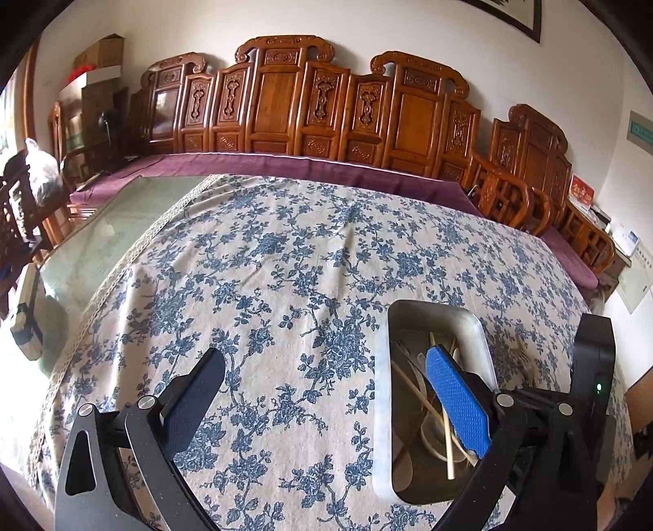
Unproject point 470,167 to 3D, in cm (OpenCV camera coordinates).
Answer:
(73.4, -56.4, 103.4)

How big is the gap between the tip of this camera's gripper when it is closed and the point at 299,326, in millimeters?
165

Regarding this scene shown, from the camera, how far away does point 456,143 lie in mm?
1025

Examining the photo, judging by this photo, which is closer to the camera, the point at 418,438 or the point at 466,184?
the point at 418,438

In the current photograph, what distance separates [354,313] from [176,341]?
223mm

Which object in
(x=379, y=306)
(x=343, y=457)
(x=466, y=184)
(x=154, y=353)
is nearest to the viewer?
(x=343, y=457)

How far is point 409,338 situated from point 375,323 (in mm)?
47

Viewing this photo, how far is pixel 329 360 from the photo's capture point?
10.35 inches

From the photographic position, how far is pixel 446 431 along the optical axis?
0.610ft

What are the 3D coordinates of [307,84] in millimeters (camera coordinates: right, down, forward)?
(-89, -944, 956)

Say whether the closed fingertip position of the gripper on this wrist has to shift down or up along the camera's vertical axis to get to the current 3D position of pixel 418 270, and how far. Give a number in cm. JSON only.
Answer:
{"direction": "up", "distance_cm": 4.7}

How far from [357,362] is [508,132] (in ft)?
4.87

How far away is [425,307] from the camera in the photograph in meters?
0.27

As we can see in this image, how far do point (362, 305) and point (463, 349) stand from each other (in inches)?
5.75

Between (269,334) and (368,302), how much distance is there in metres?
0.14

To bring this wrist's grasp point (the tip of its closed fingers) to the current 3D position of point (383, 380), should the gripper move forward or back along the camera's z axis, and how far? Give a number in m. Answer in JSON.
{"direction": "forward", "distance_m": 0.079}

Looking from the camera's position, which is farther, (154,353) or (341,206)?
(341,206)

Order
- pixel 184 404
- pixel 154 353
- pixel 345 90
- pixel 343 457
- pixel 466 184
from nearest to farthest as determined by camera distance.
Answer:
1. pixel 184 404
2. pixel 343 457
3. pixel 154 353
4. pixel 345 90
5. pixel 466 184

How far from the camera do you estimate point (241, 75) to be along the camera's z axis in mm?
935

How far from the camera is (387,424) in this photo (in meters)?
0.17

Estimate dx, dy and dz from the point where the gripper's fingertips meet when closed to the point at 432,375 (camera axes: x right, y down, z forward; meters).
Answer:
(0.051, 0.012, -0.024)

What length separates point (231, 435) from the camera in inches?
7.42

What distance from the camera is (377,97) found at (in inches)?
38.13

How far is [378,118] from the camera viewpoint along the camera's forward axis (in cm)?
102.0

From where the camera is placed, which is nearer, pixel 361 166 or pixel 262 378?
pixel 262 378

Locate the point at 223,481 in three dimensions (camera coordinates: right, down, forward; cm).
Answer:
(-9.0, 17.9, 15.2)

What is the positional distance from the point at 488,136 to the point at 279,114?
112.7cm
